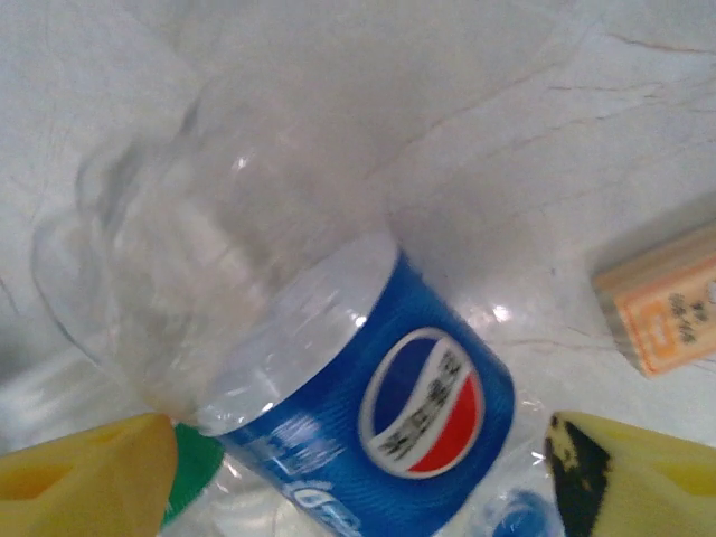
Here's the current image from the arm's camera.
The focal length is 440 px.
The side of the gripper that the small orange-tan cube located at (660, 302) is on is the right.
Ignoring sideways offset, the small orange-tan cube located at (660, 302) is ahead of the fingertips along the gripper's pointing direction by 0.032 m.
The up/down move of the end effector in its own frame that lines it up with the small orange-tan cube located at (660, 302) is 0.014 m up.
